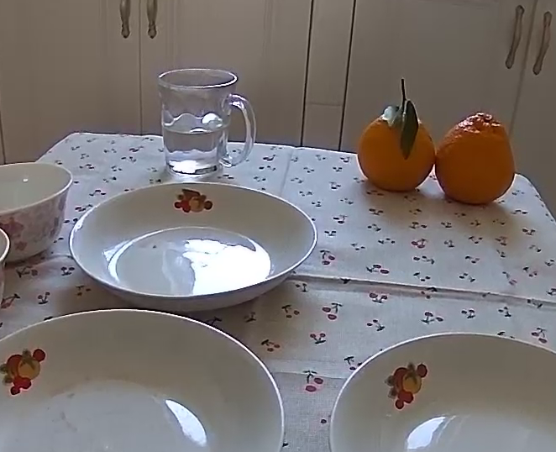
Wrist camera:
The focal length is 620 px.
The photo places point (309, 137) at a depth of 142 cm.
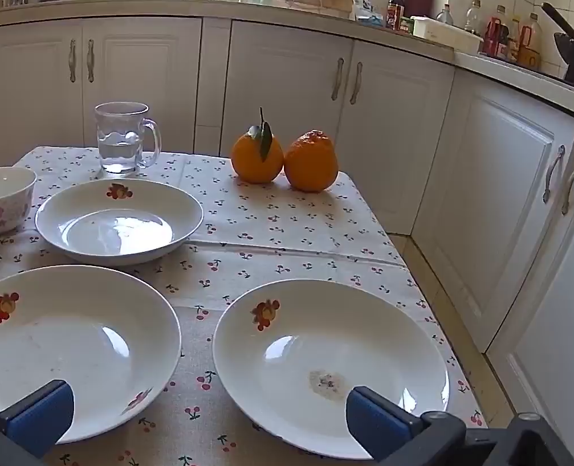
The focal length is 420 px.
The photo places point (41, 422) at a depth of 9 cm.
